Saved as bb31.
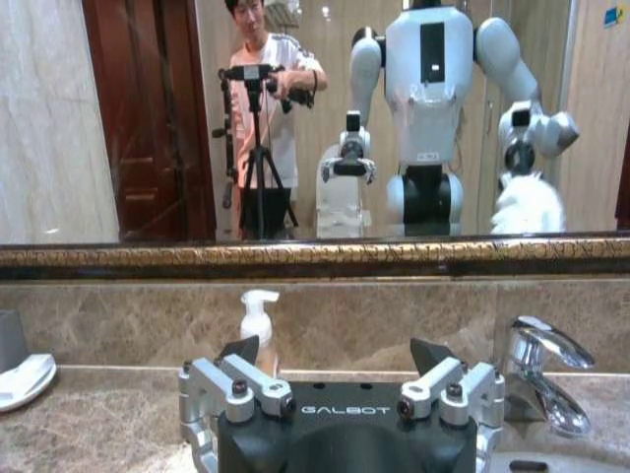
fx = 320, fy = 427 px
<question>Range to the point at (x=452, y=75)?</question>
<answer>96.0 cm</answer>
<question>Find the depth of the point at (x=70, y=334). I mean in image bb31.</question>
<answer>56.8 cm</answer>
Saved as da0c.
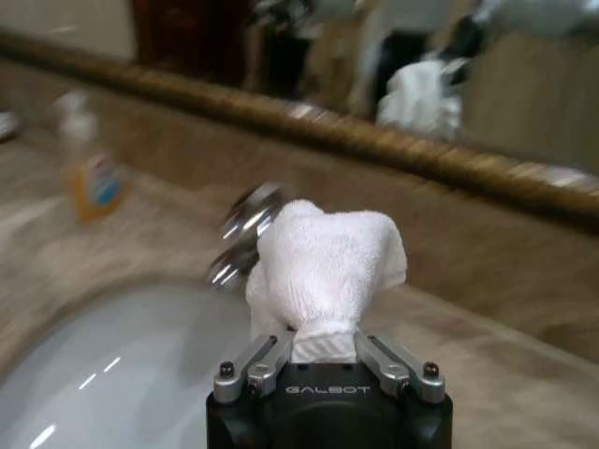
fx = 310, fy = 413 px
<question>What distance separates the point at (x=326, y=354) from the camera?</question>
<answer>15.0 cm</answer>
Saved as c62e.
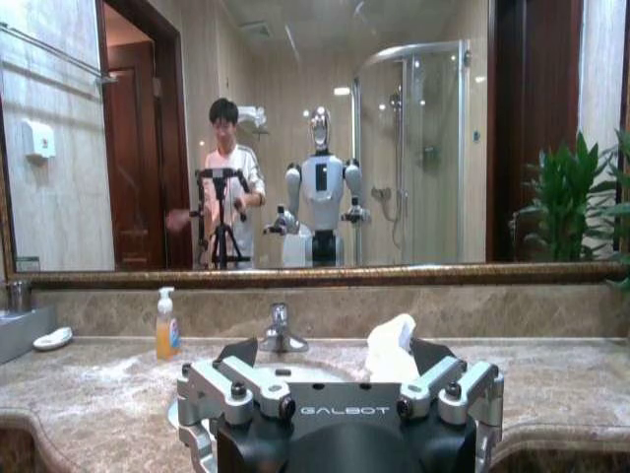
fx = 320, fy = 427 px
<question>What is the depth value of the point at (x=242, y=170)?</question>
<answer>205.8 cm</answer>
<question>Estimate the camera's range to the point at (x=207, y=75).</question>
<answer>224.4 cm</answer>
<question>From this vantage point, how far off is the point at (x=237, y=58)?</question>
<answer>269.8 cm</answer>
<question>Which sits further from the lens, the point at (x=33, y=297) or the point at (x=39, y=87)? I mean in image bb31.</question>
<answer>the point at (x=39, y=87)</answer>
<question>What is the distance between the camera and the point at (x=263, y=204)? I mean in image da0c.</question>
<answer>35.4 cm</answer>
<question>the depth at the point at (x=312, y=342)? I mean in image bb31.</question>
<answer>54.7 cm</answer>
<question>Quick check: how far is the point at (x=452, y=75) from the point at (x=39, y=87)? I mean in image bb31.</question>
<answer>113.3 cm</answer>
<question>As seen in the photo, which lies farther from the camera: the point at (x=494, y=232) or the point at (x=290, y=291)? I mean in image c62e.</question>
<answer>the point at (x=494, y=232)</answer>
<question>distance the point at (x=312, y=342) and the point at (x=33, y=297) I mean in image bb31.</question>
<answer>49.1 cm</answer>
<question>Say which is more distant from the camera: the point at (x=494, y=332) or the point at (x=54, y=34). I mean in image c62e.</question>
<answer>the point at (x=54, y=34)</answer>
